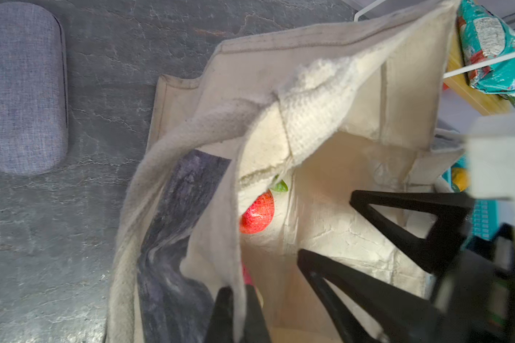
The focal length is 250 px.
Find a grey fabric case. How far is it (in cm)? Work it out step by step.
Pixel: (24, 87)
Edges: (21, 2), (28, 176)
Size in the image = √((28 − 21)² + (176 − 2)²) = 174 px
True size ≈ 15.9 cm
Depth = focal length × true size / size in the image = 250 × 15.9 / 174 = 22.8 cm
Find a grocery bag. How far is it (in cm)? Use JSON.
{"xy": [313, 125], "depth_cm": 8.6}
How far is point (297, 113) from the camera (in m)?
0.082
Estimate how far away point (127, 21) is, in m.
0.313
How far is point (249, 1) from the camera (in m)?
0.411
